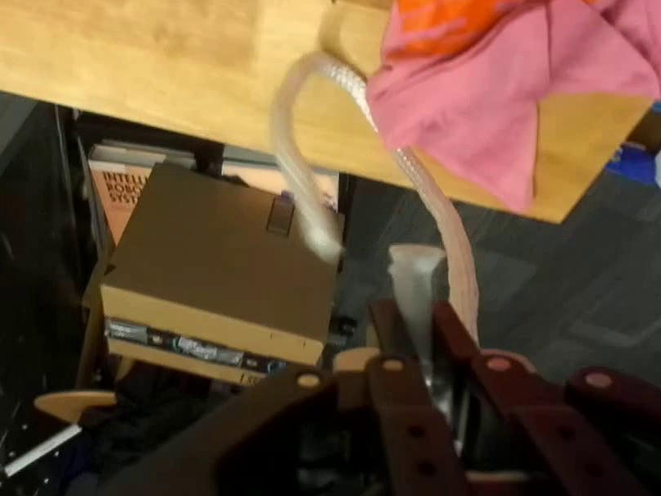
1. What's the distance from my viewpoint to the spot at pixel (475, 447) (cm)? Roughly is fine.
Approximately 13 centimeters.
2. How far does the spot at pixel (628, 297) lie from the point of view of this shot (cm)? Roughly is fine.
Roughly 193 centimeters from the viewpoint.
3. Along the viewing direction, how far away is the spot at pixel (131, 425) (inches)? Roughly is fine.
48 inches.
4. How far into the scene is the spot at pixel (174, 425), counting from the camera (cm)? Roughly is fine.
123 centimeters.
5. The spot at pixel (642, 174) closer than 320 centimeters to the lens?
yep
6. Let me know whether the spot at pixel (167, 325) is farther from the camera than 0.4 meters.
yep
